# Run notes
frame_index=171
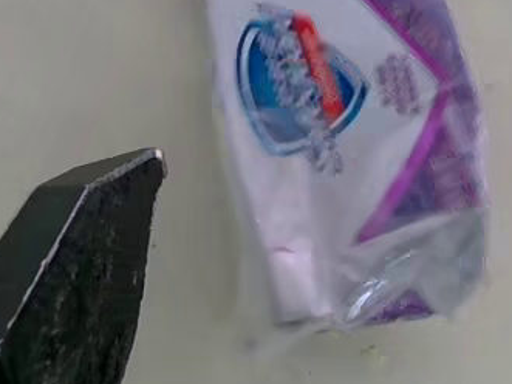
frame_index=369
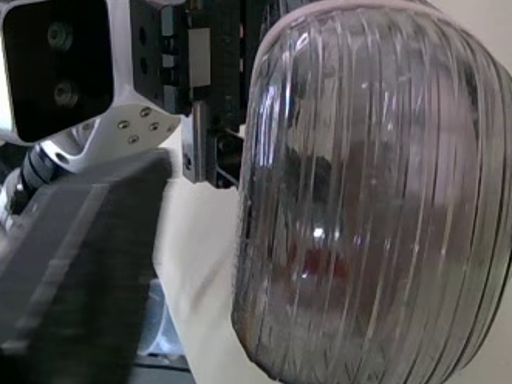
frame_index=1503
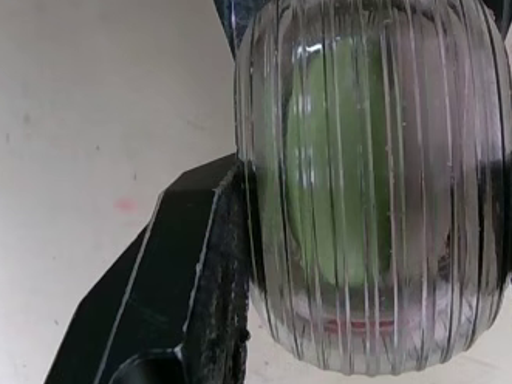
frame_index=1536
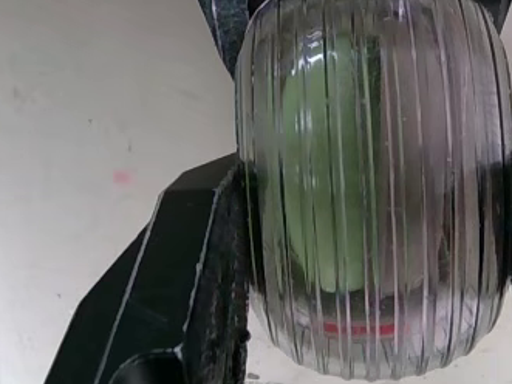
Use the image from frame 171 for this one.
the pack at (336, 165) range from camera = 4.8 inches
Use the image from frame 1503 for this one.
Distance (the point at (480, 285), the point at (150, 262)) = 2.0 inches
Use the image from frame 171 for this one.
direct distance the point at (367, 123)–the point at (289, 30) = 1.1 inches
